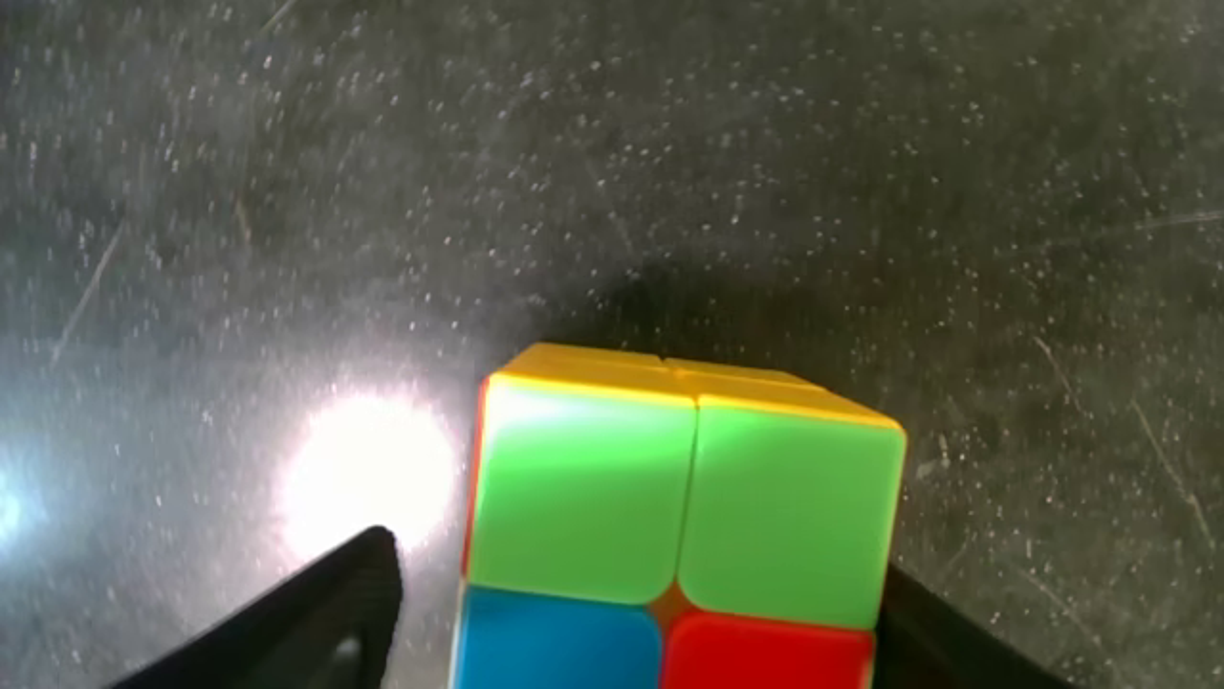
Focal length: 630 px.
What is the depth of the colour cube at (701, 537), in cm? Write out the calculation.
True size ≈ 5.0 cm
Endpoints: (468, 512), (887, 557)
Size in pixels = √((887 − 468)² + (557 − 512)²) = 421 px
Depth = focal length × true size ÷ size in pixels = 630 × 5.0 ÷ 421 = 7.5 cm
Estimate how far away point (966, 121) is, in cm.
11.9
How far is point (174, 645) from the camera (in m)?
0.127
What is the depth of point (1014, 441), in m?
0.122
